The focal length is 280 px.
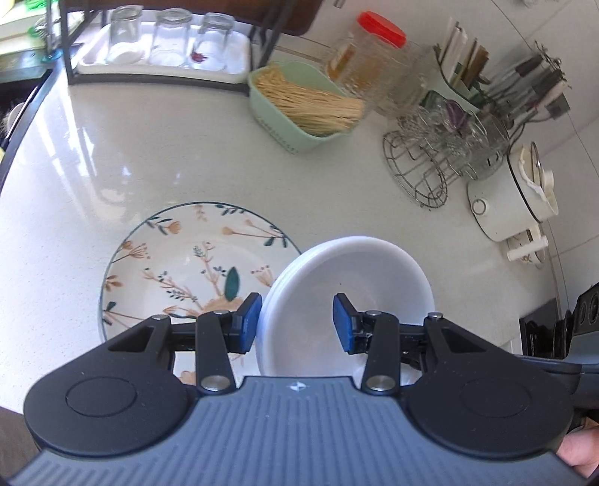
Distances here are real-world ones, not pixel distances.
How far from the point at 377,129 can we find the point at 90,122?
0.474 m

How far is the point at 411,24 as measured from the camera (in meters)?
0.396

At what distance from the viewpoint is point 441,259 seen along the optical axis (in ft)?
1.410

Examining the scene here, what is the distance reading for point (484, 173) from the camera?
508mm

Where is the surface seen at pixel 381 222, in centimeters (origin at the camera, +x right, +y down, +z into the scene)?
(11.9, -1.8, 39.5)

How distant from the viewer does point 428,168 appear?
510 millimetres

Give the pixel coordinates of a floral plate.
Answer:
[187,269]

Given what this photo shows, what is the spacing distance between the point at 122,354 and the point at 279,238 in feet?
0.666

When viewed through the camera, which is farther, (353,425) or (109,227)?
(109,227)

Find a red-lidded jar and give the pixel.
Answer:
(359,63)

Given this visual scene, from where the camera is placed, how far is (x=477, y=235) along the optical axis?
1.702 feet

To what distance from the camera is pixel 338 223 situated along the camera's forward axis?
36.0cm

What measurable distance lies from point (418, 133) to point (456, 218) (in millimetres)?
196

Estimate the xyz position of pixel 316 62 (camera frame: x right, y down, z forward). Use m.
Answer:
(0.036, -0.357, 0.504)

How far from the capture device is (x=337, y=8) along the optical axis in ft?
1.197

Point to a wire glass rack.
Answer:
(442, 157)

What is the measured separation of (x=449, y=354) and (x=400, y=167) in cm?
45.2

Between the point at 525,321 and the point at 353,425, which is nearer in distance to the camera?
the point at 353,425

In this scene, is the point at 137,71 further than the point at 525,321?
No

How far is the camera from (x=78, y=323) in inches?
7.48

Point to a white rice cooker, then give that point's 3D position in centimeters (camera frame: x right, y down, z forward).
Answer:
(513, 202), at (43.5, -6.7, 44.5)
